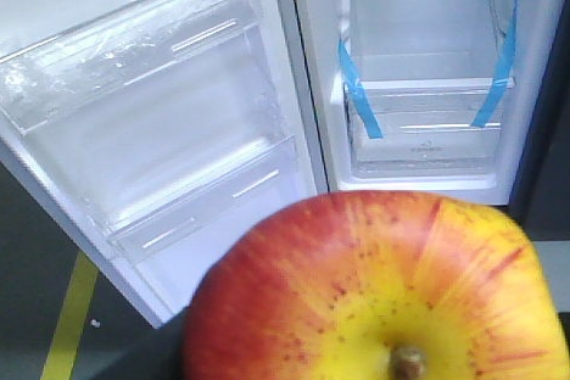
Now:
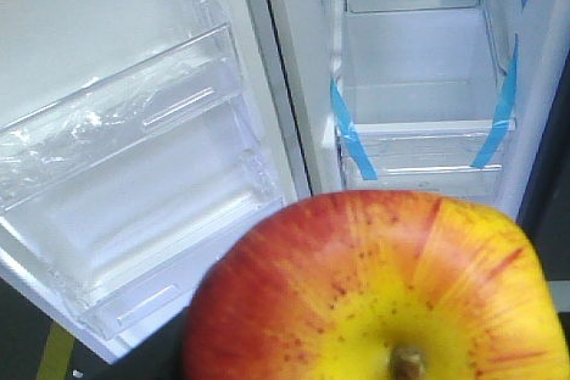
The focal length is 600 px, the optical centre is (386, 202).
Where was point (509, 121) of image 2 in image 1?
[508, 79]
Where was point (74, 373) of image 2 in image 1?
[93, 322]
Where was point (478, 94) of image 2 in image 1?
[479, 61]
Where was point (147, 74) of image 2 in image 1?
[177, 0]
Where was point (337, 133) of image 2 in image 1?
[345, 90]
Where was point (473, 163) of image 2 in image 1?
[474, 122]
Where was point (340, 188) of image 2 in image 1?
[347, 144]
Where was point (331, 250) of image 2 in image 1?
moved
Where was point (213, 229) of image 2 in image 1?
[230, 169]
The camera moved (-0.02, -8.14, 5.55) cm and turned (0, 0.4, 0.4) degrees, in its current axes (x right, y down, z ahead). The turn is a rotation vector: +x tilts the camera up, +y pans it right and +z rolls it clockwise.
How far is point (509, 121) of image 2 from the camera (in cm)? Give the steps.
Match in image 1: (508, 79)
Lens distortion: small
With the camera's turn undone = (508, 79) rotated by (0, -0.4, -0.4) degrees = (503, 78)
Disparity in y = 78 - 121 = -43 px
Pixels from centre = 78 - 202 = -124 px
Depth = (focal length × move down - pixels from centre × move ahead) / disparity = (600 × (-8.14) - (-124) × 5.55) / (-43) = (-4884 - (-688.2)) / (-43) = -4195.8 / (-43) = 97.6 cm
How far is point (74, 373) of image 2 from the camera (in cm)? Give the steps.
Match in image 1: (93, 322)
Lens distortion: small
With the camera's turn undone = (93, 322) rotated by (0, -0.4, -0.4) degrees = (89, 324)
Disparity in y = 324 - 373 = -49 px
Pixels from centre = 324 - 202 = 122 px
Depth = (focal length × move down - pixels from centre × move ahead) / disparity = (600 × (-8.14) - 122 × 5.55) / (-49) = (-4884 - 677.1) / (-49) = -5561.1 / (-49) = 113.5 cm
